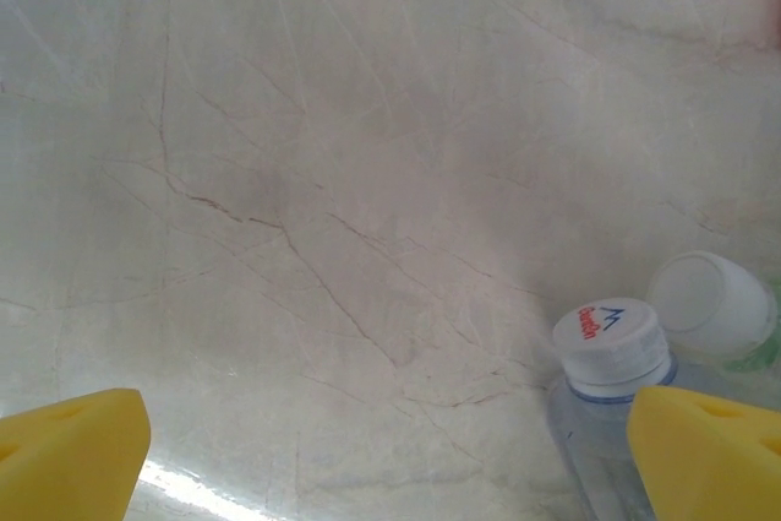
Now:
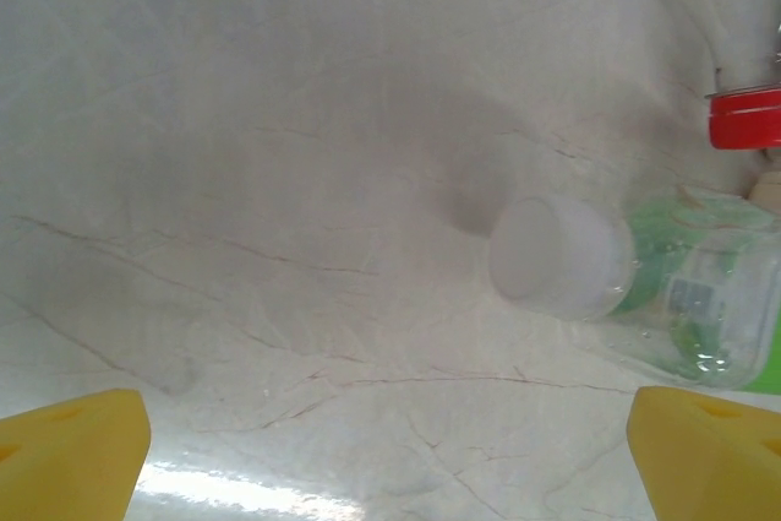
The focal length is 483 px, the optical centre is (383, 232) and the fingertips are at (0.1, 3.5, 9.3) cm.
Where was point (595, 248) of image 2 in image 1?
[750, 303]
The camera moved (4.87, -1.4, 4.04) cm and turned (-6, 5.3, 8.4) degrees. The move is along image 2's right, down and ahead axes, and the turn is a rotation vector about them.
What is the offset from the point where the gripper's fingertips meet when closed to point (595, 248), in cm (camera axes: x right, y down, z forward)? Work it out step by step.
Match in image 1: (750, 303)
Lens distortion: small
Corrected for the turn = (750, 303) rotated by (6, -5.3, -8.4) degrees = (685, 202)
Shift in x = 685 − 595 = 90 px
Pixels from centre = 685 − 383 = 302 px
Depth = (focal length × move right − pixels from centre × move ahead) / shift = (483 × 4.87 − 302 × 4.04) / 90 = (2352.21 − 1220.08) / 90 = 1132.13 / 90 = 12.6 cm
Right of the camera = (x − centre x) × depth / focal length = (595 − 383) × 12.6 / 483 = 5.5 cm
Down from the camera = (y − centre y) × depth / focal length = (248 − 232) × 12.6 / 483 = 0.4 cm
Offset = (right, down, depth) − fingertips = (5.5, 0.4, 12.6) − (0.1, 3.5, 9.3) = (5.4, -3.1, 3.3) cm
Would closing now pinch that exact spot? no
